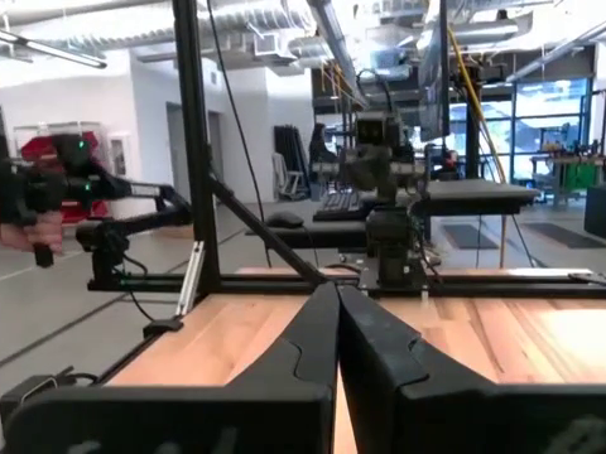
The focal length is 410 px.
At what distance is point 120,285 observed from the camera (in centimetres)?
86.5

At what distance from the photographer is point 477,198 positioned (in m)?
1.077

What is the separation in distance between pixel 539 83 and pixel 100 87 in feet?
17.938

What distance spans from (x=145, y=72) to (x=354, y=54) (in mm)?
2640

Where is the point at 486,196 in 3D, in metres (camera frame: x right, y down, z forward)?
(0.481, -0.081, 1.076)

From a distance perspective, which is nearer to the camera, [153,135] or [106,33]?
[106,33]

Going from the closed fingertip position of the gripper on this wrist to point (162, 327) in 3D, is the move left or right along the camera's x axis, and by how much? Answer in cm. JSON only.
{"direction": "left", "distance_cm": 23.7}

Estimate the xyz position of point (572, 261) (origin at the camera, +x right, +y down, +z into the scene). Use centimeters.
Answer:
(245.7, 31.6, 372.7)

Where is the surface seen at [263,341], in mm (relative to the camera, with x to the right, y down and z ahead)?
(-59, 168, 606)

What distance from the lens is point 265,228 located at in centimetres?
78.3

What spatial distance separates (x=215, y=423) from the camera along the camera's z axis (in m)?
0.036

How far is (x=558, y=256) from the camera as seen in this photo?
3.908m

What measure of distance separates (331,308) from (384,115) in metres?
0.555

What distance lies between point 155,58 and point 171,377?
557.3cm

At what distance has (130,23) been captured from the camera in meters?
4.463

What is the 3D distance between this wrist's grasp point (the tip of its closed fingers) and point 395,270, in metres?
0.666

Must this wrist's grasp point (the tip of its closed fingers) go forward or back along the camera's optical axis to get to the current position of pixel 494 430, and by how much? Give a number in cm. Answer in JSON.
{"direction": "back", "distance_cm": 7.2}

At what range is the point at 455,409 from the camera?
0.144 feet

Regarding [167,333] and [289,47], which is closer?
[167,333]

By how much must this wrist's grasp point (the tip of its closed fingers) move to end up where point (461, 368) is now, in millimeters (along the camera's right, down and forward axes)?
(15, 3, -45)

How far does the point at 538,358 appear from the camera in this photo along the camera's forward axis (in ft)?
1.690

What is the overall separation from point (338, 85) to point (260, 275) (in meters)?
4.709

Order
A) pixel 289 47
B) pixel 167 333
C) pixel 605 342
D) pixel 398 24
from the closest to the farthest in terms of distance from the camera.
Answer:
1. pixel 605 342
2. pixel 167 333
3. pixel 398 24
4. pixel 289 47

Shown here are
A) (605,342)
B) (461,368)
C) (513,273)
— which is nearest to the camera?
(461,368)

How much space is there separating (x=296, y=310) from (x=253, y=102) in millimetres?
5093

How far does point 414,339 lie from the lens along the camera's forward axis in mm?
74

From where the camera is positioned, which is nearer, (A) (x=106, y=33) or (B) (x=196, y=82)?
(B) (x=196, y=82)
